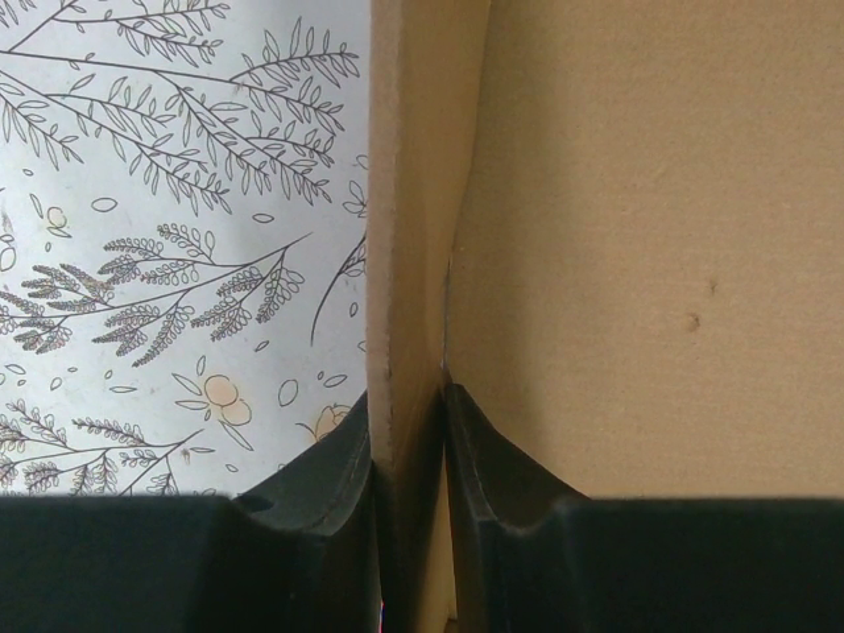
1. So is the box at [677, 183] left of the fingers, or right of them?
right
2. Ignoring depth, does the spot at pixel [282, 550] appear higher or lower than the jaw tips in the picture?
lower
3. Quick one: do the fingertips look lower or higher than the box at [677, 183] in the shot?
lower
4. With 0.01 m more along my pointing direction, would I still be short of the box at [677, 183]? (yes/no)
yes
